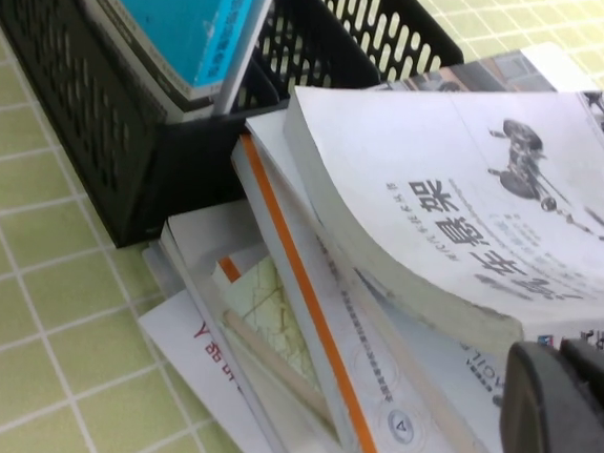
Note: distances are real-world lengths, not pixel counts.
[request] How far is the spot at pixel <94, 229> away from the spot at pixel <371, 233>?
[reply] Straight line: 17.5cm.
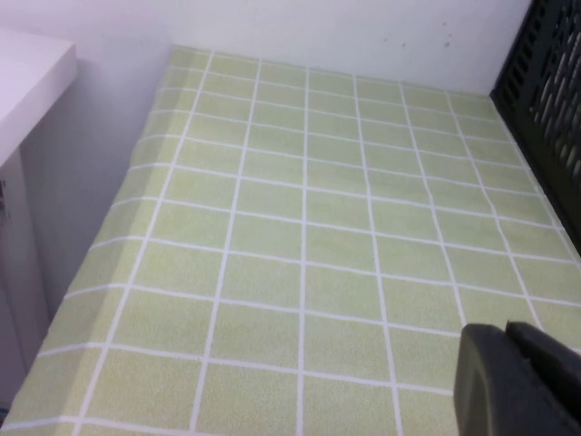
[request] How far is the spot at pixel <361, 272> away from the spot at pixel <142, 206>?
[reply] Straight line: 13.5cm.
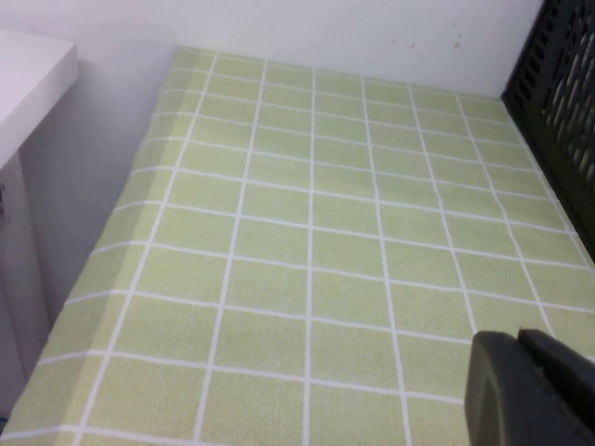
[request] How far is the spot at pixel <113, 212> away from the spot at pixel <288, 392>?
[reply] Straight line: 15.4cm.
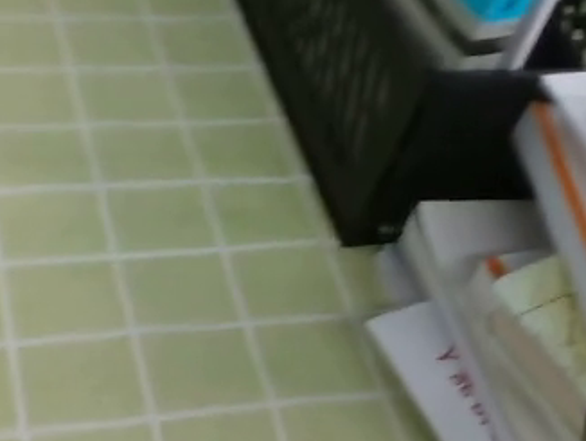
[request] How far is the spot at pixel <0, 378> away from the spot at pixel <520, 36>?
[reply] Straight line: 21.8cm.
